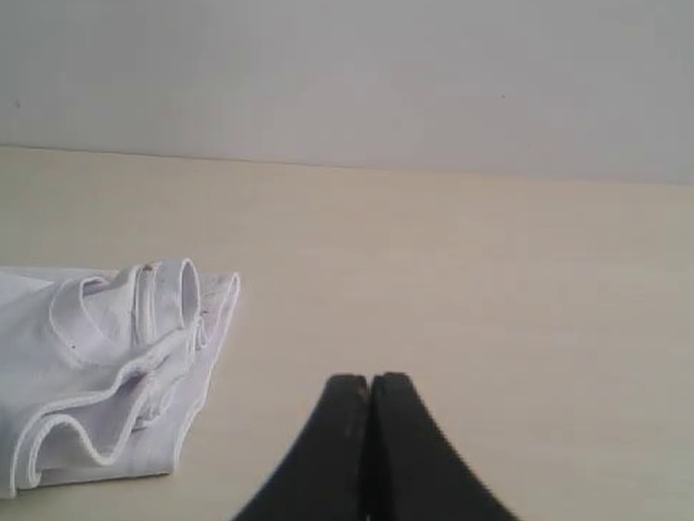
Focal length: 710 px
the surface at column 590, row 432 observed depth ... 0.399m
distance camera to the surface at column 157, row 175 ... 0.667m
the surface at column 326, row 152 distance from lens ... 0.691m
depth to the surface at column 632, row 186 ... 0.681m
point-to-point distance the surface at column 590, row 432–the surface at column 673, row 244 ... 0.255m
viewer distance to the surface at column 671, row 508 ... 0.357m
